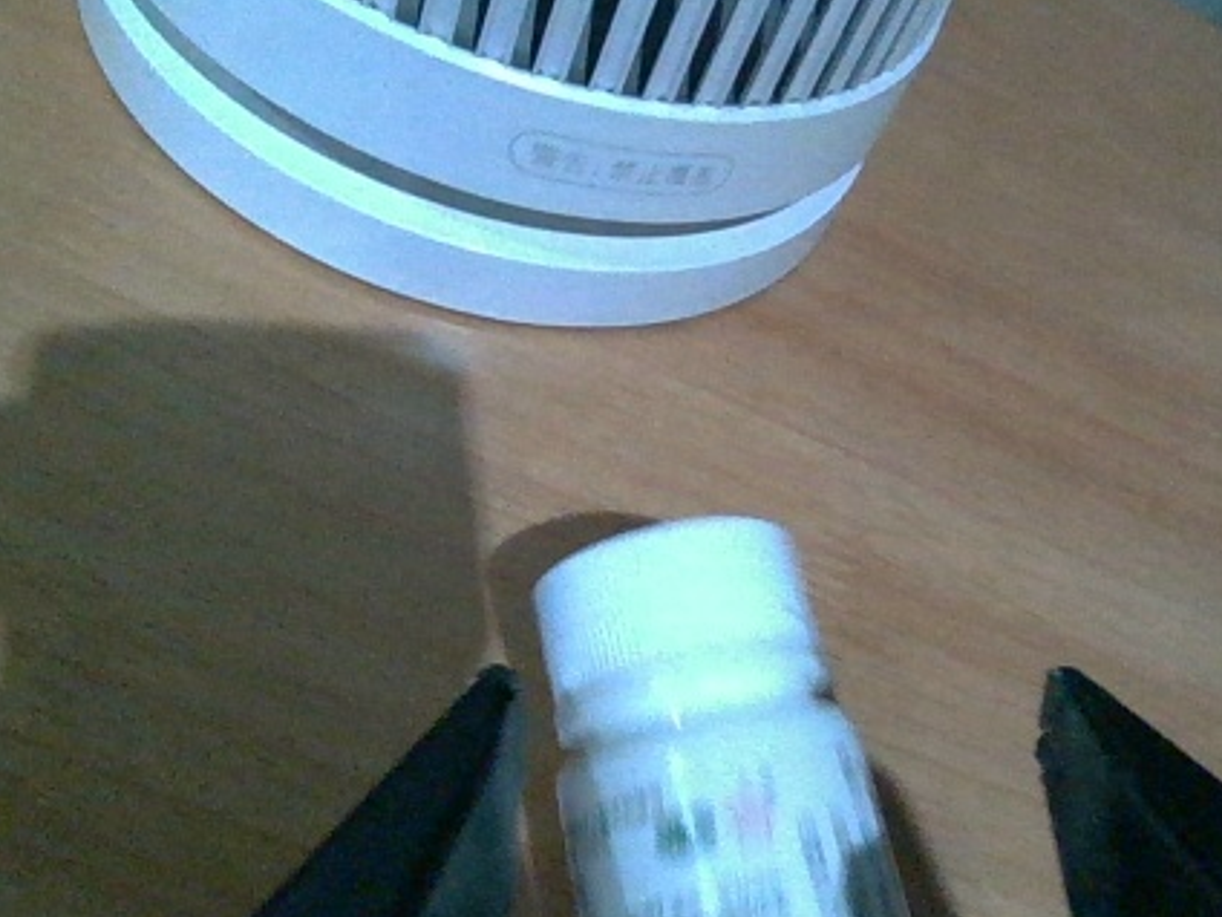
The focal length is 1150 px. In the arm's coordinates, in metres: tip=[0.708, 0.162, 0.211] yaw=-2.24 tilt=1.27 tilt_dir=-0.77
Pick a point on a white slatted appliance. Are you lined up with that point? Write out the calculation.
White slatted appliance: pixel (566, 7)
Going straight down, the gripper lands at: (704, 790)
Gap right in the picture ≈ -0.029 m
Gap up in the picture ≈ 0.096 m
Picture right, in the arm's axes = (cos(yaw), sin(yaw)) = (cos(-2.24), sin(-2.24)) = (-0.620, -0.784)
Picture up, in the arm's axes = (-sin(yaw), cos(yaw)) = (0.784, -0.620)
Move = gap right × picture right + gap up × picture up = -0.029 × (-0.620, -0.784) + 0.096 × (0.784, -0.620) = (0.093, -0.037) m
Goal = tip + move = (0.708, 0.162) + (0.093, -0.037) = (0.801, 0.125) m
Length of the move = √(0.093² + (-0.037)²) = 0.100 m
Lined up (within 0.02 m)? 0.100 ≥ 0.02, so no
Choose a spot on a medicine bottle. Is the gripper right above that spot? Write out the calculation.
Medicine bottle: pixel (724, 872)
Going straight down, the gripper lands at: (704, 790)
Gap right in the picture ≈ 0.002 m
Gap up in the picture ≈ -0.007 m
Picture right, in the arm's axes = (cos(yaw), sin(yaw)) = (cos(-2.24), sin(-2.24)) = (-0.620, -0.784)
Picture up, in the arm's axes = (-sin(yaw), cos(yaw)) = (0.784, -0.620)
Move = gap right × picture right + gap up × picture up = 0.002 × (-0.620, -0.784) + (-0.007) × (0.784, -0.620) = (-0.007, 0.003) m
Goal = tip + move = (0.708, 0.162) + (-0.007, 0.003) = (0.701, 0.165) m
Length of the move = √((-0.007)² + 0.003²) = 0.008 m
Lined up (within 0.02 m)? 0.008 < 0.02, so yes
